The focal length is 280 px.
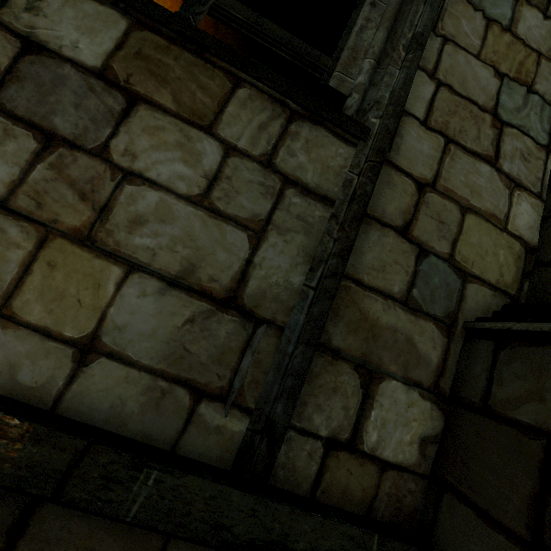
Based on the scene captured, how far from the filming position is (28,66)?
1153 mm

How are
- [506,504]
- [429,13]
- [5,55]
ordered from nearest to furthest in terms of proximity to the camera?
[506,504] → [5,55] → [429,13]

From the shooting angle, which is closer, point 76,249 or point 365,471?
point 76,249

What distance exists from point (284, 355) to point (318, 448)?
16.7 inches

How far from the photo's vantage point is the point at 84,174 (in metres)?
1.14

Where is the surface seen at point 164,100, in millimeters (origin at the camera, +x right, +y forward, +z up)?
(-516, 1275, 811)

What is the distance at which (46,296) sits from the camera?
3.45 ft

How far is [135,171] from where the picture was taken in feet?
3.91

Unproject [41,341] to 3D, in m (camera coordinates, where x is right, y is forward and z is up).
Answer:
(-0.88, 1.03, -0.25)

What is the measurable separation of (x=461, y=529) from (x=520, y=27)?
119 inches

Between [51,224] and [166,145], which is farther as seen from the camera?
[166,145]

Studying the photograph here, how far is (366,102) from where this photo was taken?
62.0 inches

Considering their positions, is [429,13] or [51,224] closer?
[51,224]

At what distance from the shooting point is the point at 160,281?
1.16 m

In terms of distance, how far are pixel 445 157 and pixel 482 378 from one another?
1.20 m

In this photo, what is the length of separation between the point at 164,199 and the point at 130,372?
73 centimetres

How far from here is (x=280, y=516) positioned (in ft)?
3.37

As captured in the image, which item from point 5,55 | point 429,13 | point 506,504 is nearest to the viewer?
point 506,504

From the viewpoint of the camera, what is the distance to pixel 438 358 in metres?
1.40

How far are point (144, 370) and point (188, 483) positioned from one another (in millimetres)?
433

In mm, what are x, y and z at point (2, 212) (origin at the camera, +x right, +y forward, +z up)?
(-1057, 1065, 245)

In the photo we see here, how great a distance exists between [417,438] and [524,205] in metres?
1.53

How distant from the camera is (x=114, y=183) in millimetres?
1162
